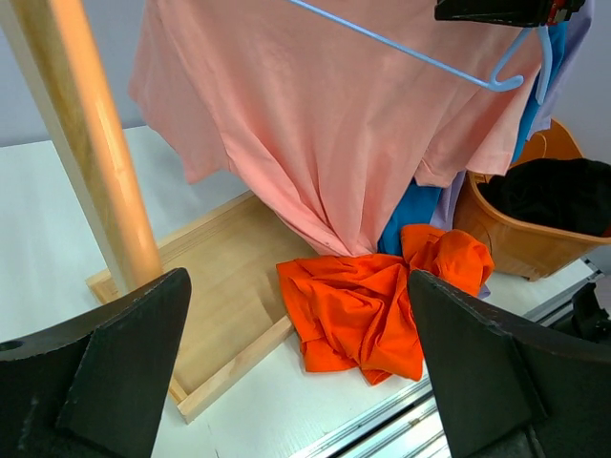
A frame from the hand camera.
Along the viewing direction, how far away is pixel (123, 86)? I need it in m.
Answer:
0.710
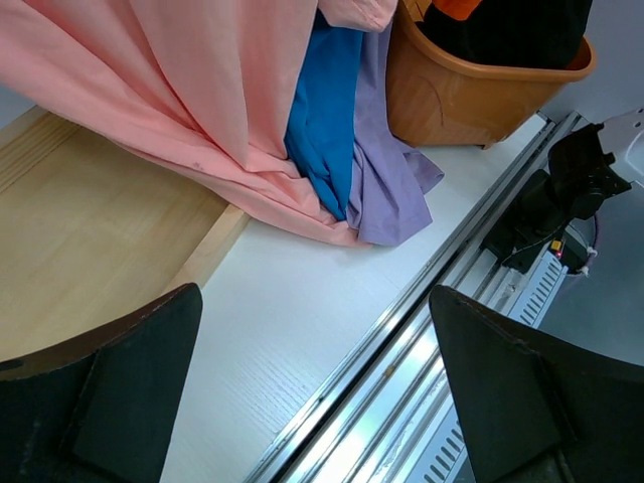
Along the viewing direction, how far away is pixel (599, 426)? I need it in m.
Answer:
0.062
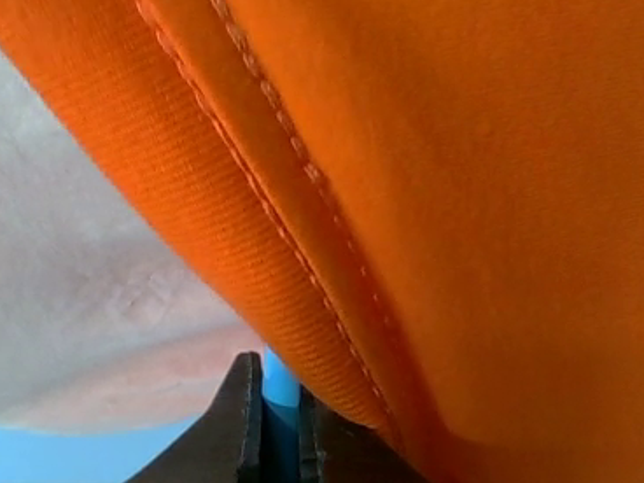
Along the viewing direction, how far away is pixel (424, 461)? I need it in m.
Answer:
0.110
